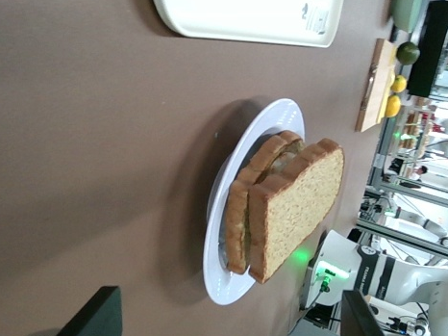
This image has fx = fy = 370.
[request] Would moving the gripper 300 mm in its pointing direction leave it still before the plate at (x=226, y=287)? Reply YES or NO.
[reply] NO.
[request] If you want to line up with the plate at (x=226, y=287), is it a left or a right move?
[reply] Left.
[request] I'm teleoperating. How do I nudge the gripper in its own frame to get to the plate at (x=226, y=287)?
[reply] Left: 19 mm, then down: 73 mm, then forward: 201 mm.
